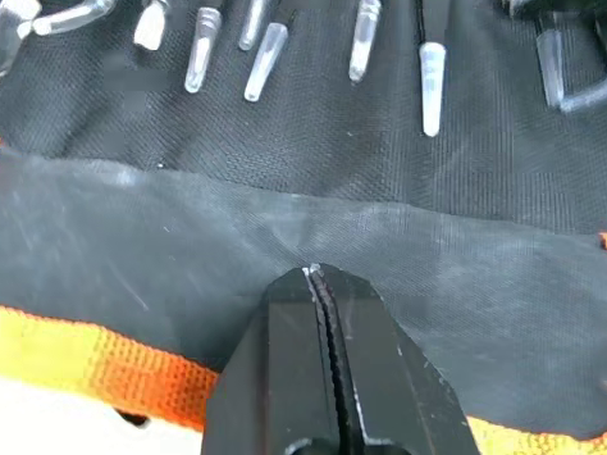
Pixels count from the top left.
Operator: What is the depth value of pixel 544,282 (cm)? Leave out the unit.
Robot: 11.1
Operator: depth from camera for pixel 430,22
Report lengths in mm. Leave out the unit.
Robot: 134
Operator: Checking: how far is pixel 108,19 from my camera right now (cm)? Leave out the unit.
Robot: 11.5
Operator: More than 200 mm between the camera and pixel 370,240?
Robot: nope
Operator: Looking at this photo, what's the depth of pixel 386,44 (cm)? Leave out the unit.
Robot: 13.2
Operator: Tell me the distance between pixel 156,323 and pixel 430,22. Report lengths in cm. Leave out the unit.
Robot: 10.2
